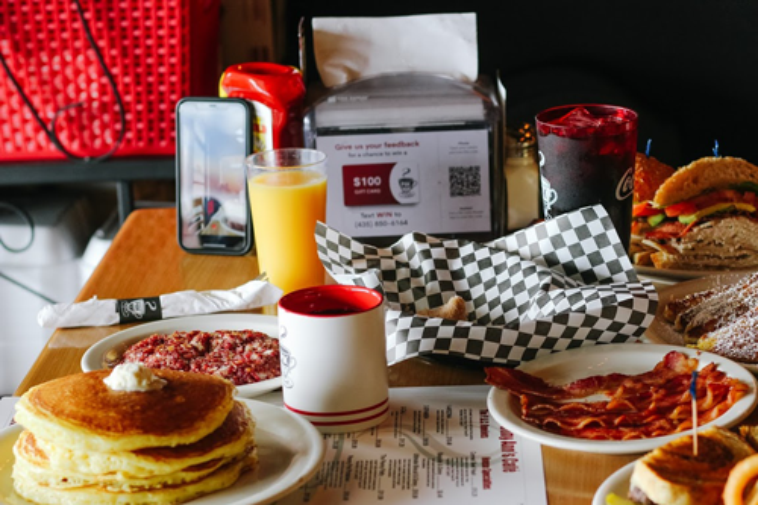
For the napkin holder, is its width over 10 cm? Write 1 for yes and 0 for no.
1
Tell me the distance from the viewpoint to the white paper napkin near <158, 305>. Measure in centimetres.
About 137 cm
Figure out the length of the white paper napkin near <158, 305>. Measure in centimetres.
About 22 cm
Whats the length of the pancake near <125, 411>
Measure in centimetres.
About 15 cm
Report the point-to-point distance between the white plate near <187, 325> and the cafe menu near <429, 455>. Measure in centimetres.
About 31 cm
